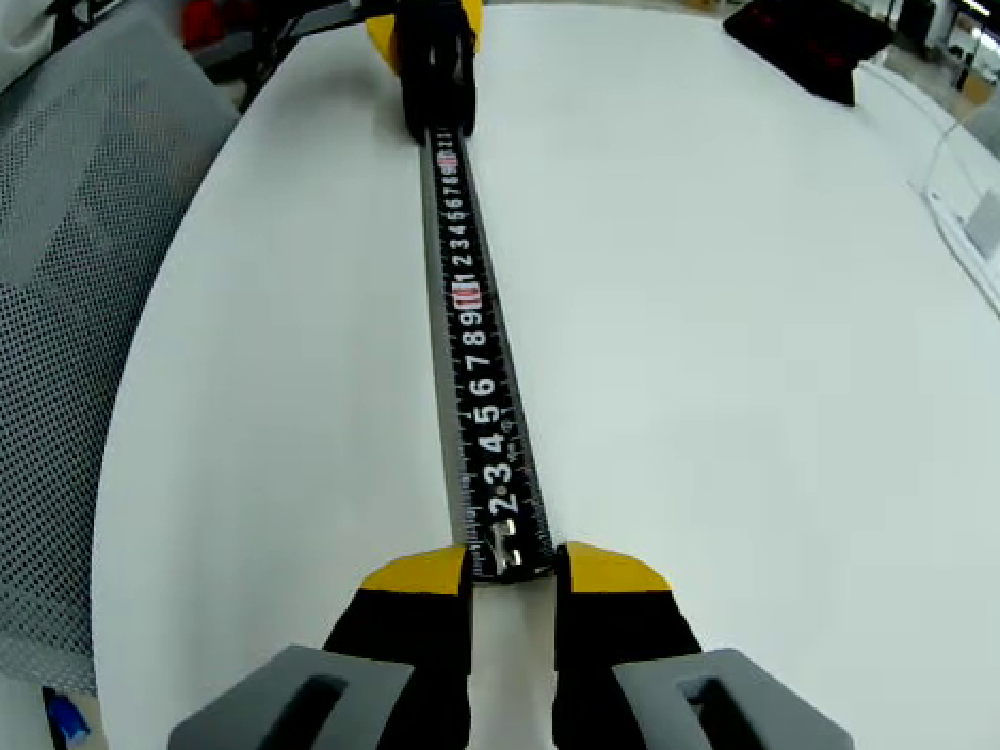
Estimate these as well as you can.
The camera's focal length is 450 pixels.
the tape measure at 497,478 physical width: 2.7cm
